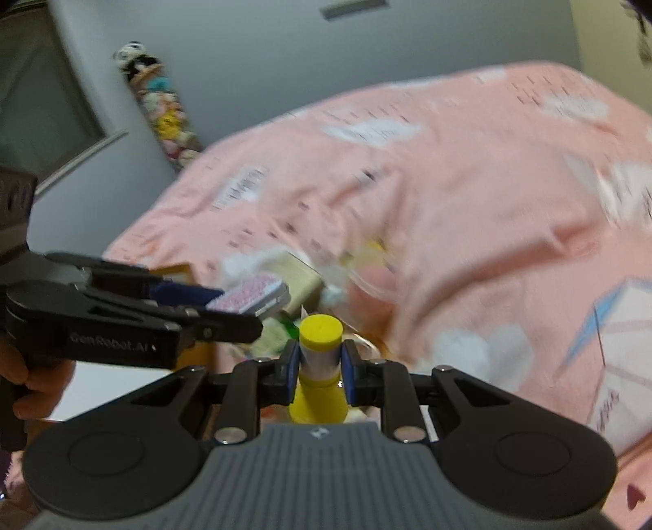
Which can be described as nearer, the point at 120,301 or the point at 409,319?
the point at 120,301

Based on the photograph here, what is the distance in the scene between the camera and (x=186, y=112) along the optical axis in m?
1.857

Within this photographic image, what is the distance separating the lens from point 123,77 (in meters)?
1.506

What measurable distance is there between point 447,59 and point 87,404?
2.309m

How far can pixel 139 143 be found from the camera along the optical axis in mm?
1701

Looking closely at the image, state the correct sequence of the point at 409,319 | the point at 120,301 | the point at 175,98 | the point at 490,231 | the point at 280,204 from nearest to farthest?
the point at 120,301
the point at 490,231
the point at 409,319
the point at 280,204
the point at 175,98

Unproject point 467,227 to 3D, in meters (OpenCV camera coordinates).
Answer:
(0.113, -0.037, 0.218)

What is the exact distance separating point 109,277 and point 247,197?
1.624 feet

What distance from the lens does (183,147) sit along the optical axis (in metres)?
1.923

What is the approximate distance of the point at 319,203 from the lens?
417 mm

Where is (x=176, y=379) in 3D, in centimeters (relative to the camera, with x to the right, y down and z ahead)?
(-4.3, 3.1, 7.9)

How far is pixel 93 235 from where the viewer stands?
4.325ft

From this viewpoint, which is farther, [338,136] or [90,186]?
[90,186]

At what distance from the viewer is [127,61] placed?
1417 millimetres

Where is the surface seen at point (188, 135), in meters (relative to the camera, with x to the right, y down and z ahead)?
(-0.966, -1.005, 1.901)

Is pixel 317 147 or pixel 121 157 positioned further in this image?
pixel 121 157

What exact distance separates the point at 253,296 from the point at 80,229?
5.370ft

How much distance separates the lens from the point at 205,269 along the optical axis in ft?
1.418

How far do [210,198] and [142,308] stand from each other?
2.072 ft

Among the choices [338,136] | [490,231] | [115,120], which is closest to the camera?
[490,231]

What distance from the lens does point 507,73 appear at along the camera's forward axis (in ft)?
2.257

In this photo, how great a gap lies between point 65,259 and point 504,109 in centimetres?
86.4

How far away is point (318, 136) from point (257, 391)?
2.067 ft
